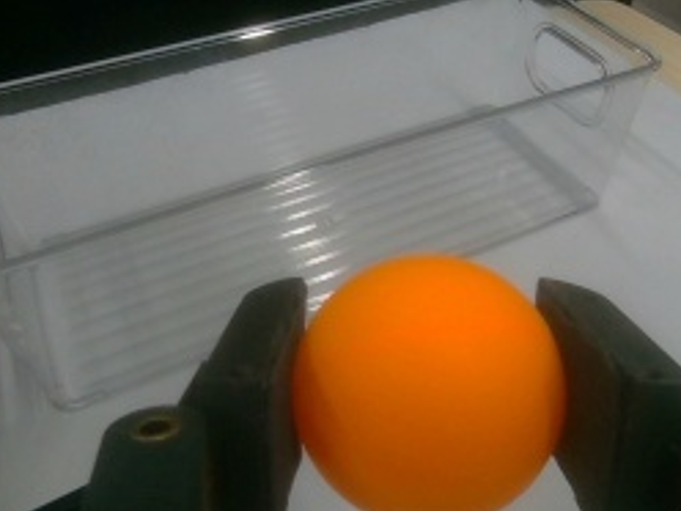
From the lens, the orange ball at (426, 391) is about 6.4 cm away.
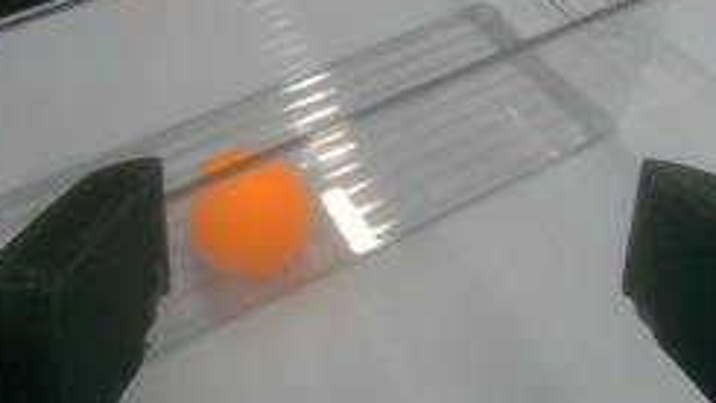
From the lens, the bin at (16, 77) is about 21.2 cm away.
